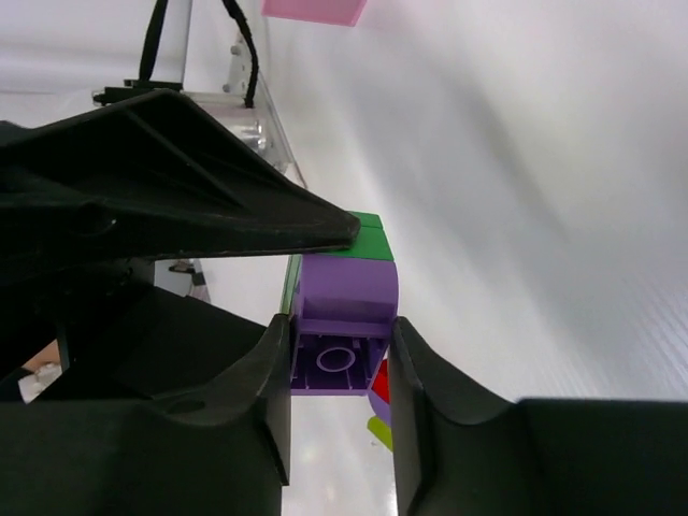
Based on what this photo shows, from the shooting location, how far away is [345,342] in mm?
142

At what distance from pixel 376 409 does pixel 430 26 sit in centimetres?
26.7

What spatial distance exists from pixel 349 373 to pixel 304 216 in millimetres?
60

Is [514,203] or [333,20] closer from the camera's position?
[514,203]

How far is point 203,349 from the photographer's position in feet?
0.56

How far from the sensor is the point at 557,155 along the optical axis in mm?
200

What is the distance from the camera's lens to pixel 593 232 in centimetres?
19.1

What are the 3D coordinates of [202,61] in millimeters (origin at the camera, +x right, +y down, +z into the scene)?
(-237, -320, 665)

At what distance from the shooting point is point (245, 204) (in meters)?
0.13

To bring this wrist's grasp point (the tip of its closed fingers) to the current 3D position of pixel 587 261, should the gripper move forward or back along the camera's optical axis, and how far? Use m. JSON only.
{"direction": "forward", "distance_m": 0.047}

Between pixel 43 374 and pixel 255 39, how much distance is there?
2.421 feet

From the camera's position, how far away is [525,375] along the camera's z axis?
0.24 m

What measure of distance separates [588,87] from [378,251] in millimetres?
126

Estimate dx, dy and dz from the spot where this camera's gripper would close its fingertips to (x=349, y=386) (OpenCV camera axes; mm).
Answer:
(2, 23, 3)

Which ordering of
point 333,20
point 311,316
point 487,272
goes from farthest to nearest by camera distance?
point 333,20
point 487,272
point 311,316

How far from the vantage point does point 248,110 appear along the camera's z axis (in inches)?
18.80

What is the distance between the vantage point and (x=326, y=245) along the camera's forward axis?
0.14 meters

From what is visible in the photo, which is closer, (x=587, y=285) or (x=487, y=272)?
(x=587, y=285)

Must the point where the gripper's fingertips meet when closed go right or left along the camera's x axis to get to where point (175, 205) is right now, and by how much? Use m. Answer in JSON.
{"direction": "left", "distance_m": 0.047}

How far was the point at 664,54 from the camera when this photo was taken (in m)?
0.16

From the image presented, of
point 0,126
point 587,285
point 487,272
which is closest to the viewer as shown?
point 0,126

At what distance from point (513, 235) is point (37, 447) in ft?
0.75

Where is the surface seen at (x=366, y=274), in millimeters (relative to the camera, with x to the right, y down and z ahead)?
(5, 4, 135)

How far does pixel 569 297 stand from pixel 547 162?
67 millimetres

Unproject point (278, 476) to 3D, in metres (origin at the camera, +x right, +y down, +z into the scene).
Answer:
(-0.017, 0.049, 0.097)

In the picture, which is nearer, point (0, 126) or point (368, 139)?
point (0, 126)

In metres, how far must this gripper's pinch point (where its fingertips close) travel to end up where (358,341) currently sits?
0.008
